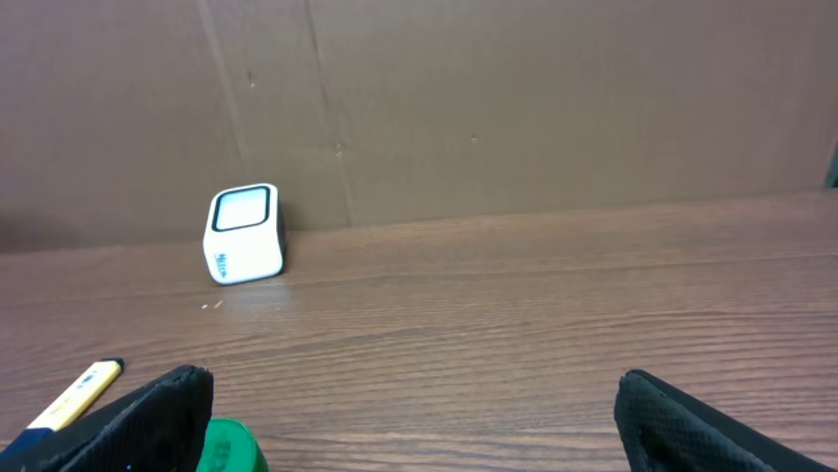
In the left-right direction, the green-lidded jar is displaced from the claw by 3.6 in to the left.
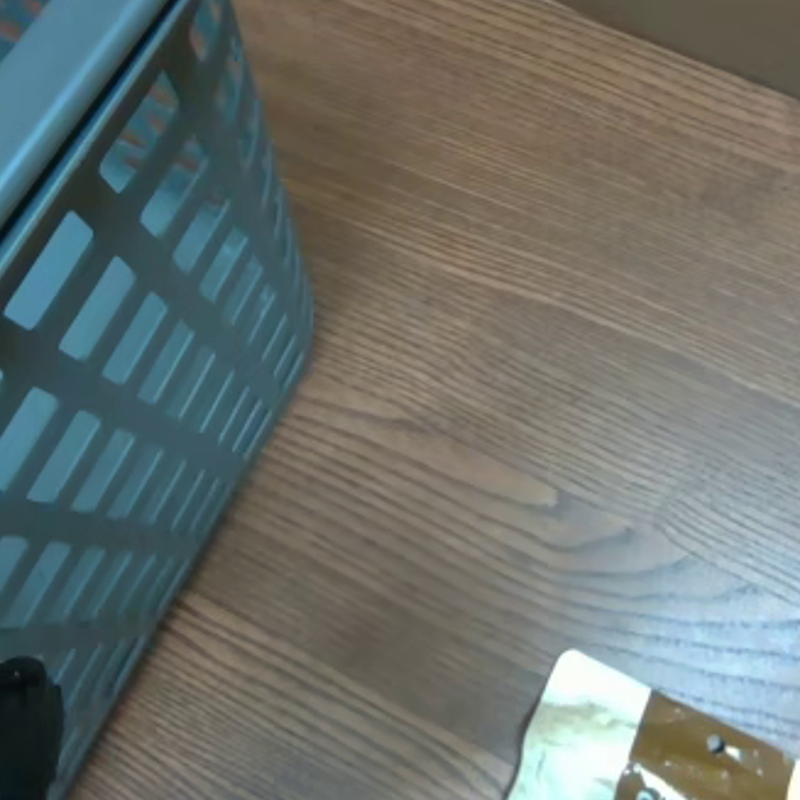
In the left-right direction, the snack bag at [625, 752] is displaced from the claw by 2.7 in to the right.
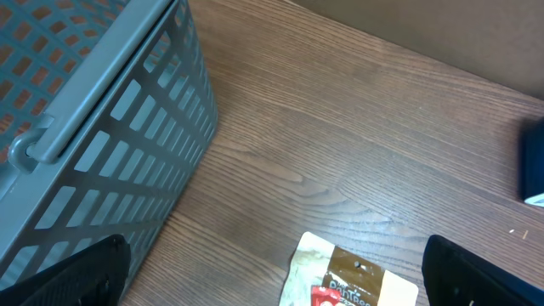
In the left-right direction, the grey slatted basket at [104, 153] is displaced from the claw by 4.2 in to the left.
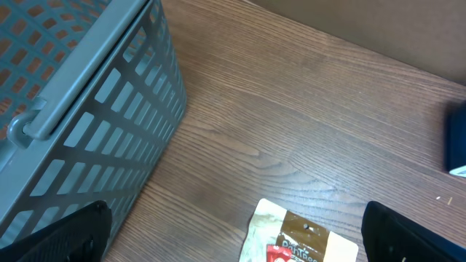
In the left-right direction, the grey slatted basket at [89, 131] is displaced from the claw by 4.2 in to the left.
